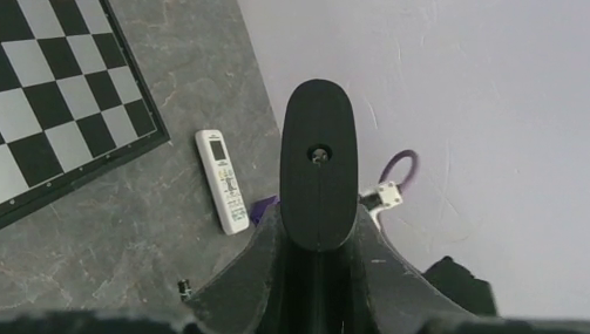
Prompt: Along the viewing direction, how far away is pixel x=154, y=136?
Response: Around 52.7 centimetres.

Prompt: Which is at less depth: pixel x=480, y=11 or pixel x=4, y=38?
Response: The closer one is pixel x=4, y=38.

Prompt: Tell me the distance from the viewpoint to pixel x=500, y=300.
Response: 84.9 centimetres or so.

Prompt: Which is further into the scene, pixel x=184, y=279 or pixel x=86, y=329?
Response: The more distant is pixel x=184, y=279.

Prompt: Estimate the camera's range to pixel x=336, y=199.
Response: It's roughly 9.9 centimetres from the lens.

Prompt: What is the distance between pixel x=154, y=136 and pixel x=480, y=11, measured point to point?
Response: Straight line: 58.9 centimetres.

